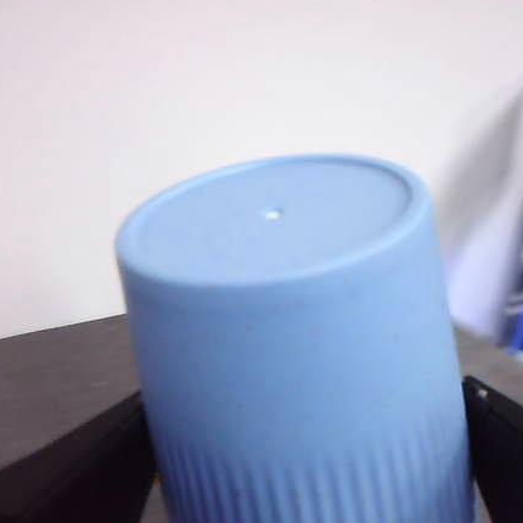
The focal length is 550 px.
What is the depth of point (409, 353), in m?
0.091
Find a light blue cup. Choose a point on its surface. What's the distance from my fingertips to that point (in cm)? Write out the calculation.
Where the fingertips would meet: at (312, 396), depth ≈ 13.3 cm
Light blue cup: at (298, 382), depth ≈ 8.4 cm
Ahead = object depth - fingertip depth = 8.4 - 13.3 = -4.9 cm
Right of the fingertips ≈ -0.2 cm
Down from the fingertips ≈ -1.2 cm
Total distance = √(ahead² + right² + down²) = √((-4.9)² + (-0.2)² + (-1.2)²) = 5.0 cm
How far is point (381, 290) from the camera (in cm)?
8.5
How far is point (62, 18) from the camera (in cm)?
56.6
